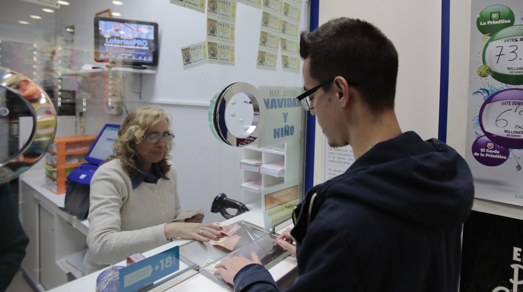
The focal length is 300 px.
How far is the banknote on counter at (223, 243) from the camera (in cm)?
127.4
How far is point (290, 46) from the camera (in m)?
1.532
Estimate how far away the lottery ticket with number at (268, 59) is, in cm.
143.2
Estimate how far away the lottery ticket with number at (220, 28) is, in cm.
120.2
